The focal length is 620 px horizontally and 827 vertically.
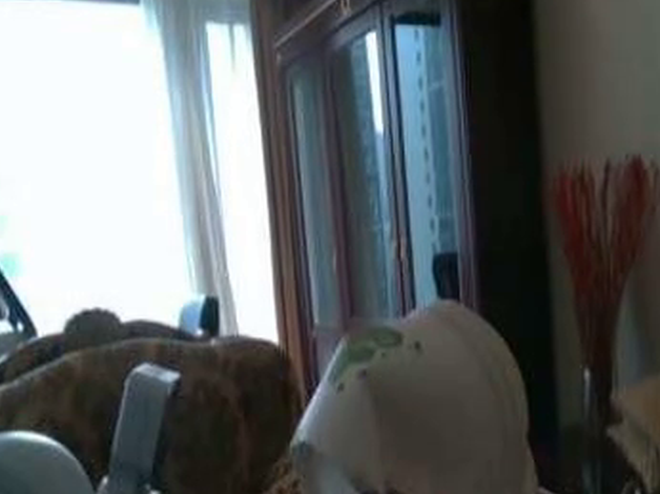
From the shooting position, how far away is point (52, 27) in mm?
3400

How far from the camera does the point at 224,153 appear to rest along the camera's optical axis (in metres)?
3.659

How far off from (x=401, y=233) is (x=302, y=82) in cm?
107.0

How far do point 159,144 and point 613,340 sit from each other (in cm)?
252.9

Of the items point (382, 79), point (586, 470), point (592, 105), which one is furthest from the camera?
point (382, 79)

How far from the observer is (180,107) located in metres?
3.566

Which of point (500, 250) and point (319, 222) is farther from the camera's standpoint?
point (319, 222)

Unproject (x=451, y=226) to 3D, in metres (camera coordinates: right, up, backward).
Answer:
(0.498, 0.062, -2.538)

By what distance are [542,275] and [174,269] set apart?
206.2 centimetres

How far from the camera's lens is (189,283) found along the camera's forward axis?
3509 millimetres

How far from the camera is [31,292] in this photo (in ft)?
10.642

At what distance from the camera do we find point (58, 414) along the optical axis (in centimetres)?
143.3

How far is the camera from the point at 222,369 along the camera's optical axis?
5.420 ft

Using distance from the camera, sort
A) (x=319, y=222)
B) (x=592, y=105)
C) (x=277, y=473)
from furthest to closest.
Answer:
(x=319, y=222) → (x=592, y=105) → (x=277, y=473)

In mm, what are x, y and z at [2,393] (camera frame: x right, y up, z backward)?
(-732, -248, -1385)

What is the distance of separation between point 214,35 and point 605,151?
2263 millimetres

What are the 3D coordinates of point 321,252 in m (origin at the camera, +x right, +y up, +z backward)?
(-0.042, -0.027, -3.505)

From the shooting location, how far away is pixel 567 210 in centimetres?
220.2

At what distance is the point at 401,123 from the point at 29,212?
1.971 m

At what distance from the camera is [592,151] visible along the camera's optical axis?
7.878 ft

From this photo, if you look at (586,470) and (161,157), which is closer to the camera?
(586,470)

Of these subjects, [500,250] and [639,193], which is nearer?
[639,193]

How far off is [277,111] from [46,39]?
1261 millimetres
